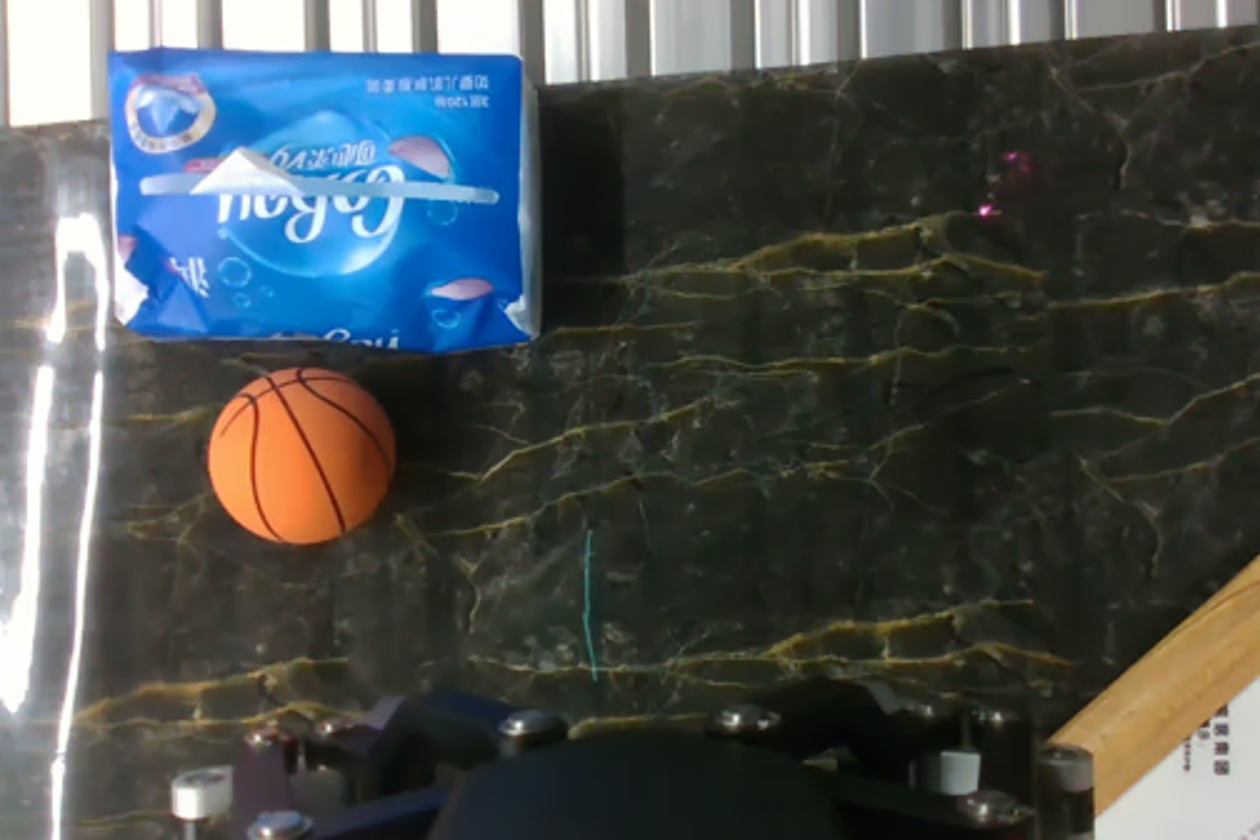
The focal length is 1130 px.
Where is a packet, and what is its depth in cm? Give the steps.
Position in the image: (328, 168)
Opposite edges: (113, 196), (535, 205)
Span in the image = √((535 - 113)² + (205 - 196)²) = 422 px
Actual span ≈ 13.8 cm
Distance from the camera = focal length · actual span / span in the image = 1130 · 13.8 / 422 = 37.0 cm
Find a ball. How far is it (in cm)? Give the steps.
Position in the image: (301, 441)
Opposite edges: (208, 456), (393, 456)
Span in the image = 393 - 208 = 185 px
Actual span ≈ 5.9 cm
Distance from the camera = focal length · actual span / span in the image = 1130 · 5.9 / 185 = 36.0 cm
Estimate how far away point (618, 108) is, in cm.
42.3
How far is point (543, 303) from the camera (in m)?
0.42
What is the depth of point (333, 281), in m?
0.37
